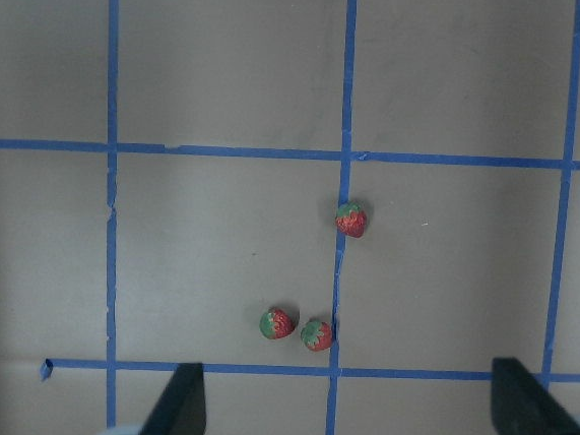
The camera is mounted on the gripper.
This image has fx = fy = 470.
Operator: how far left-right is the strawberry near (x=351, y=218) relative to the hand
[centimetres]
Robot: For the strawberry near (x=351, y=218): 2.7 cm to the right.
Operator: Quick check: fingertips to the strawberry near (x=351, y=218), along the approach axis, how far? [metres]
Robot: Approx. 0.315 m.
